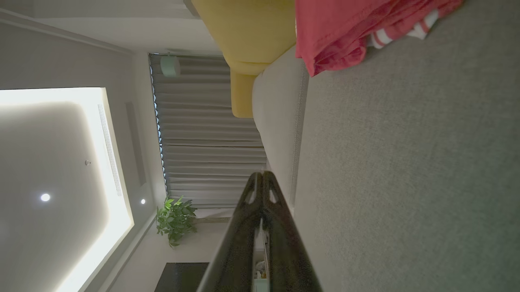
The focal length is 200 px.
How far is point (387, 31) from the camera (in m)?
0.14
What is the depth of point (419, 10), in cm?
11.1
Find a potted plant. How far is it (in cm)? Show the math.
Pixel: (174, 219)
Edges: (175, 246), (176, 199)
Span in pixels = sqrt((176 - 175)**2 + (246 - 199)**2) = 47 px
Physical span ~ 79.5 cm
Distance from the camera = focal length * physical span / span in pixels = 200 * 79.5 / 47 = 338.3 cm
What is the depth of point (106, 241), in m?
2.88
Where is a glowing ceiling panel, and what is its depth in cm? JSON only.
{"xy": [52, 162], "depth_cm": 206.1}
